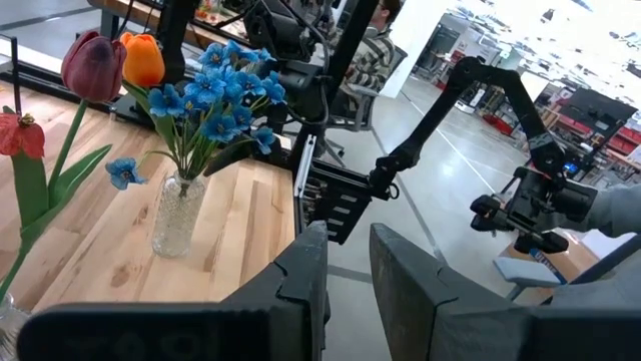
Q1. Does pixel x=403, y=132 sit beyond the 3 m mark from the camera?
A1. yes

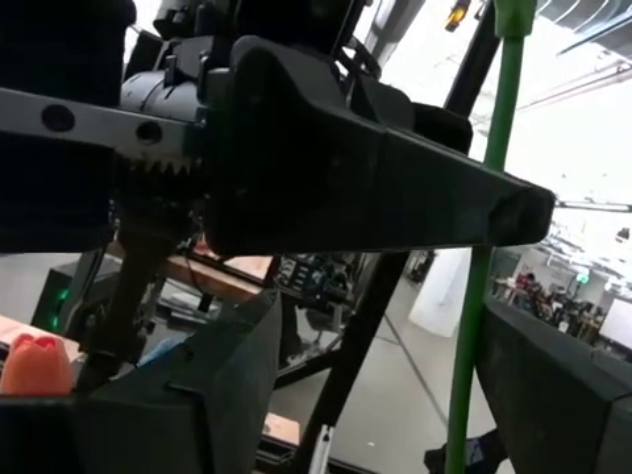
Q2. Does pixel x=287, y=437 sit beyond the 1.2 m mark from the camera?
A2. no

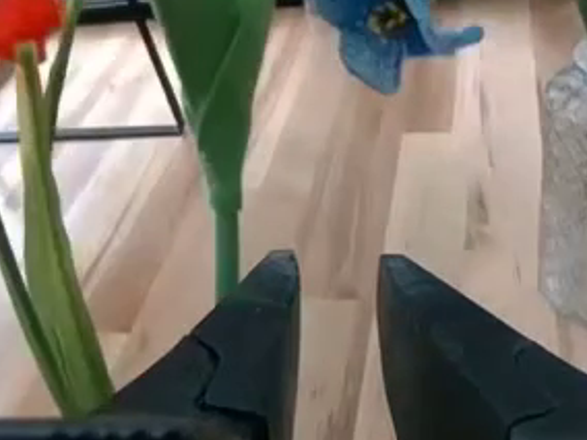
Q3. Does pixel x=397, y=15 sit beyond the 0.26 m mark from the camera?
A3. no

